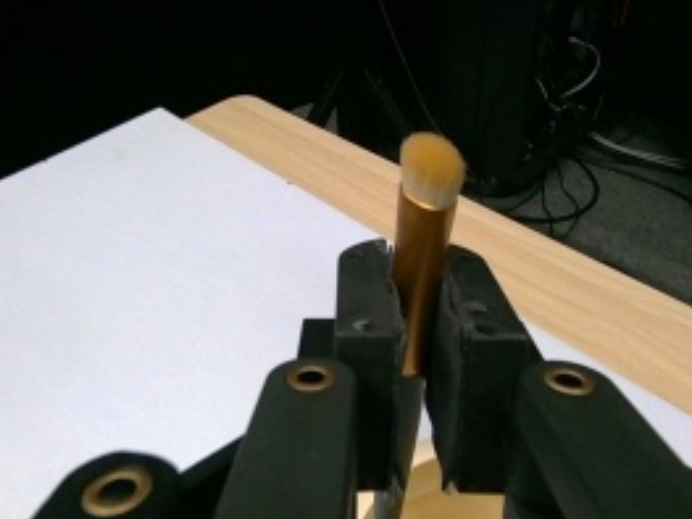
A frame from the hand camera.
<question>How far off is point (88, 222) from whoever took this picture? Reply in plain English.</question>
<answer>Looks like 446 mm.</answer>
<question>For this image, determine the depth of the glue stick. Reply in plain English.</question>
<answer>I don't see any glue stick in this image.</answer>
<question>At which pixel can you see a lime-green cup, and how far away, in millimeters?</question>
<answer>I can't find the lime-green cup in this picture.</answer>
<question>Point to a brown stick, then give the depth in millimeters.</question>
<answer>(424, 256), 89 mm</answer>
